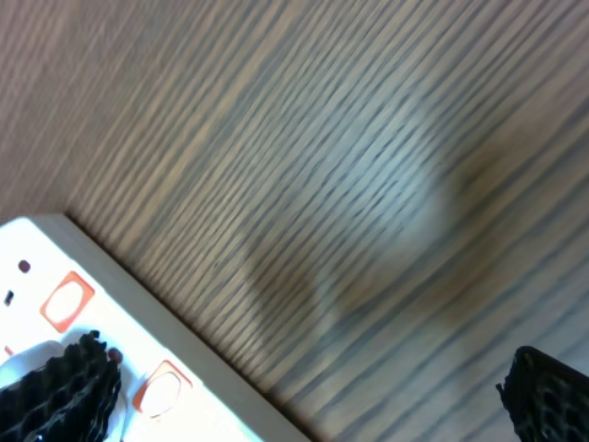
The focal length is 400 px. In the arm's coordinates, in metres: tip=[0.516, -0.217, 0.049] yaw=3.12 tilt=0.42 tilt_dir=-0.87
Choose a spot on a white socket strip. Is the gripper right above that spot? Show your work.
White socket strip: at (44, 290)
Going straight down, the gripper lands at: (360, 297)
Gap right in the image: about -0.126 m
Gap up in the image: about -0.004 m
Image right, in the arm's axes = (cos(yaw), sin(yaw)) = (cos(3.12), sin(3.12)) = (-1.000, 0.022)
Image up, in the arm's axes = (-sin(yaw), cos(yaw)) = (-0.022, -1.000)
Move = gap right * image right + gap up * image up = -0.126 * (-1.000, 0.022) + (-0.004) * (-0.022, -1.000) = (0.126, 0.001) m
New position = tip + move = (0.516, -0.217) + (0.126, 0.001) = (0.642, -0.216) m
Distance to move = sqrt(0.126^2 + 0.001^2) = 0.126 m
Lined up (within 0.02 m)? 0.126 >= 0.02, so no
